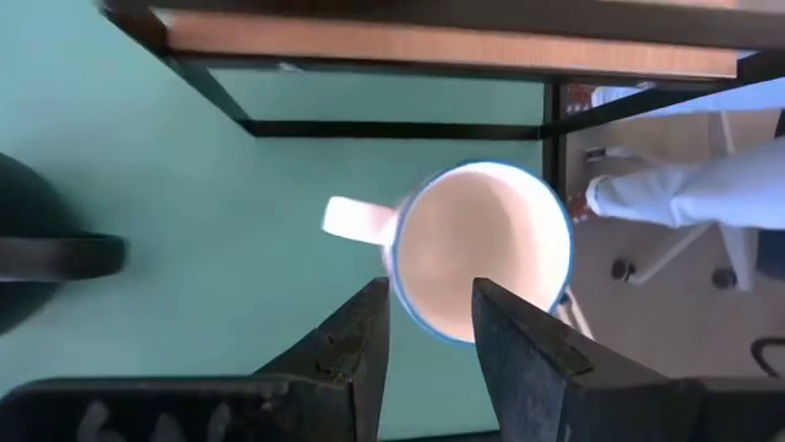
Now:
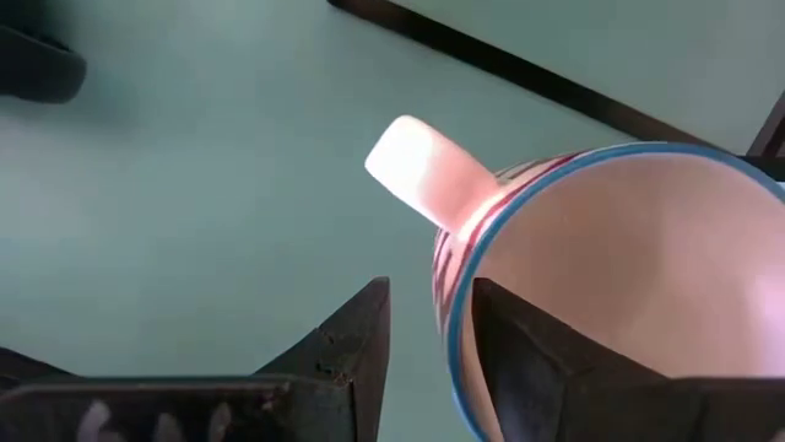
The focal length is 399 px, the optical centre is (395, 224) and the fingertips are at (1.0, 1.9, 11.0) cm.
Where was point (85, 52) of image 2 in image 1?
[117, 232]
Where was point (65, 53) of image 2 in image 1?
[108, 239]
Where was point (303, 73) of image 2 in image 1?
[256, 186]
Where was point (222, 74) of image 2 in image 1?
[208, 209]
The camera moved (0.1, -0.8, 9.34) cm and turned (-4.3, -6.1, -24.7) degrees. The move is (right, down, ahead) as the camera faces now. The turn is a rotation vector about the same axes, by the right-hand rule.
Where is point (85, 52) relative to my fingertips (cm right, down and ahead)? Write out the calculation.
In image 1: (117, 232)
Lens distortion: small
Without the rotation = (117, 232) rotated by (4.3, 6.1, 24.7) degrees = (199, 101)
Shift in x = 199 - 85 = 114 px
Pixels from centre = 199 - 395 = -196 px
Depth = (focal length * move right - pixels from centre * move ahead) / shift = (399 * 0.1 - (-196) * 9.34) / 114 = (39.9 - (-1830.64)) / 114 = 1870.54 / 114 = 16.4 cm
Right of the camera ≈ -13.0 cm
Down from the camera ≈ -7.2 cm
Offset = (right, down, depth) - fingertips = (-13.0, -7.2, 16.4) - (1.0, 1.9, 11.0) = (-14.0, -9.1, 5.4) cm
Between the fingers? no
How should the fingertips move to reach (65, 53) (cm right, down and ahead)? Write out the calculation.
In image 1: (108, 239)
Lens distortion: small
Without the rotation = (108, 239) rotated by (4.3, 6.1, 24.7) degrees = (189, 104)
Shift in x = 189 - 65 = 124 px
Pixels from centre = 189 - 395 = -206 px
Depth = (focal length * move right - pixels from centre * move ahead) / shift = (399 * 0.1 - (-206) * 9.34) / 124 = (39.9 - (-1924.04)) / 124 = 1963.94 / 124 = 15.8 cm
Right of the camera ≈ -13.3 cm
Down from the camera ≈ -6.9 cm
Offset = (right, down, depth) - fingertips = (-13.3, -6.9, 15.8) - (1.0, 1.9, 11.0) = (-14.3, -8.8, 4.8) cm
Between the fingers? no
